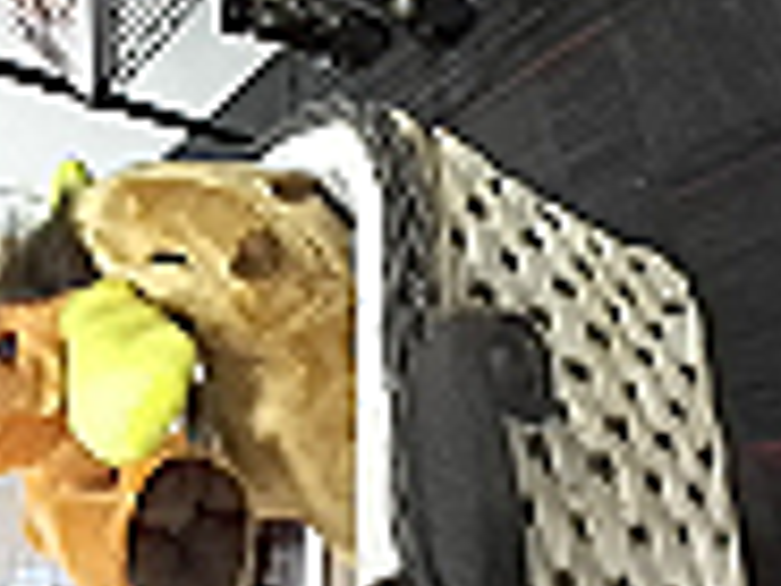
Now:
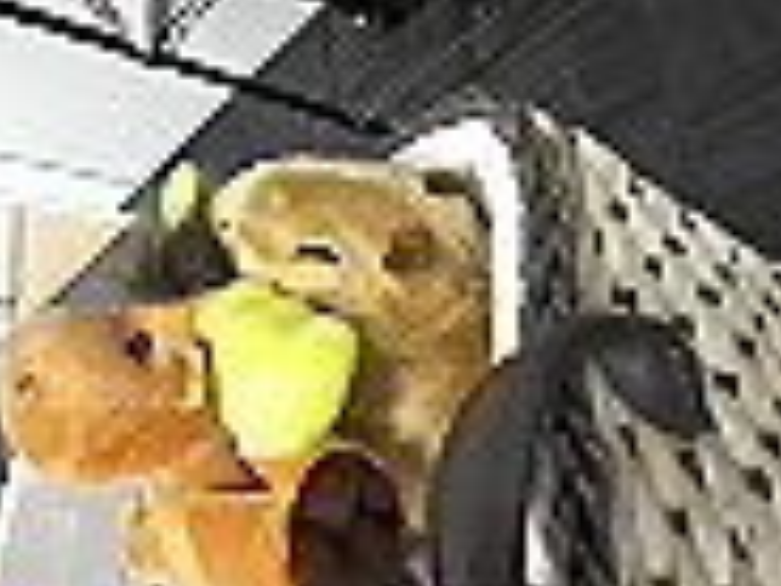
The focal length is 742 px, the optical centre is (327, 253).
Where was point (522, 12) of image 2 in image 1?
[492, 61]
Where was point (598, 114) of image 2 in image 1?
[572, 167]
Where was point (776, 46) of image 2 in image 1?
[759, 109]
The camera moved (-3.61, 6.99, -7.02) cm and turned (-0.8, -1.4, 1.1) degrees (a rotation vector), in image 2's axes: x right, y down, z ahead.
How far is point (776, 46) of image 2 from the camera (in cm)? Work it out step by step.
Same point in image 1: (759, 109)
Lens distortion: small
Corrected for the turn = (759, 109) rotated by (0.8, 1.4, -1.1) degrees = (782, 87)
Shift in y = 87 - 46 = 41 px
Pixels from centre = 87 - 253 = -166 px
Depth = (focal length · move down - pixels from centre · move ahead) / shift = (742 · 6.99 - (-166) · (-7.02)) / 41 = (5186.58 - 1165.32) / 41 = 4021.26 / 41 = 98.1 cm
